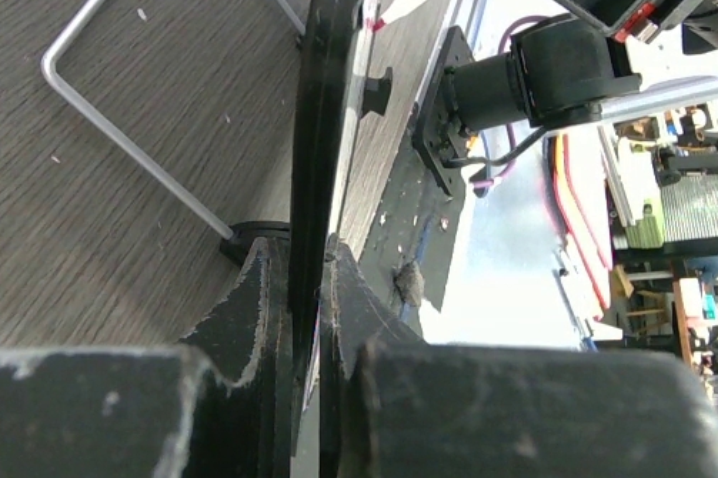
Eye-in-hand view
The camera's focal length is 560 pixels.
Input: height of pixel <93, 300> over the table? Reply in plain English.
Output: Its height is 0.0 inches.
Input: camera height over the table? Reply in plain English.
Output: The camera is at 7.2 inches.
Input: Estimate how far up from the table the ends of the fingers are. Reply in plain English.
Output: The drop is 3.6 inches.
